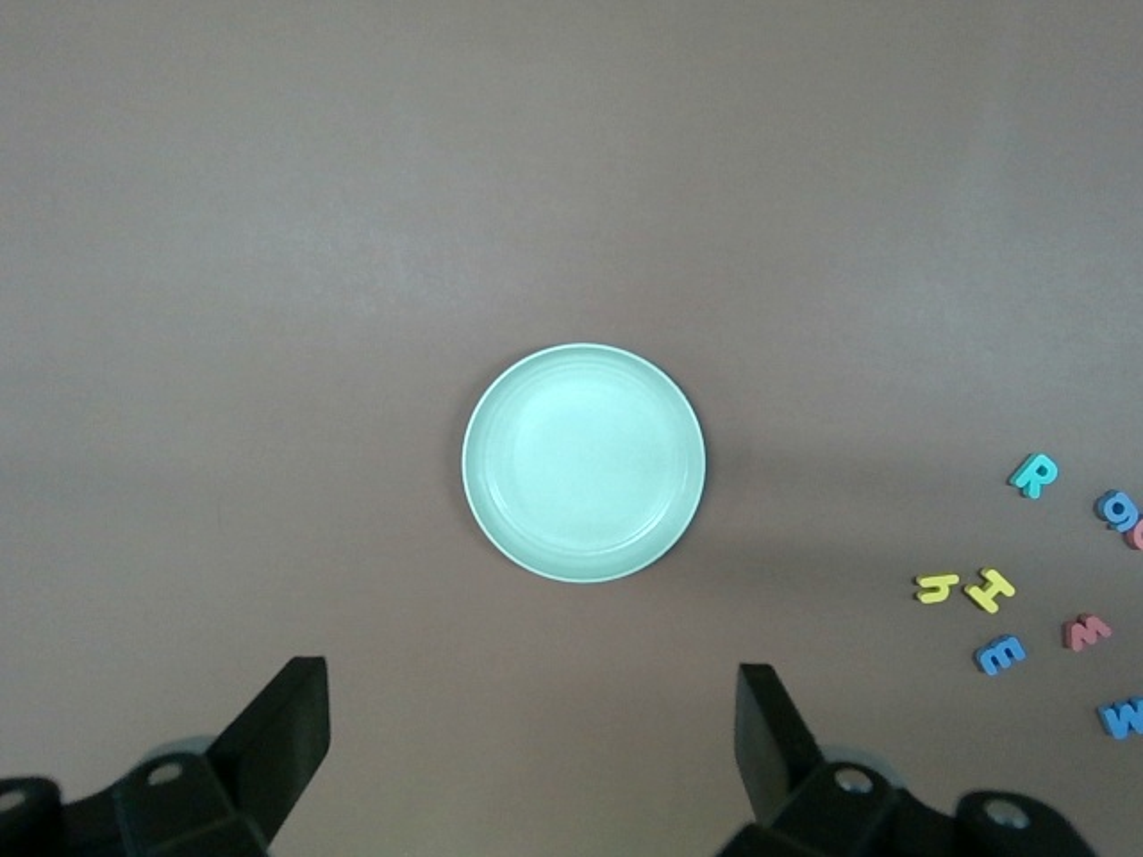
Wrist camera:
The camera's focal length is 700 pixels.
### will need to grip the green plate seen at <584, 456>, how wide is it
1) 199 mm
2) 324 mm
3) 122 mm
1

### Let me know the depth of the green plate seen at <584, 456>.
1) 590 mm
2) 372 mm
1

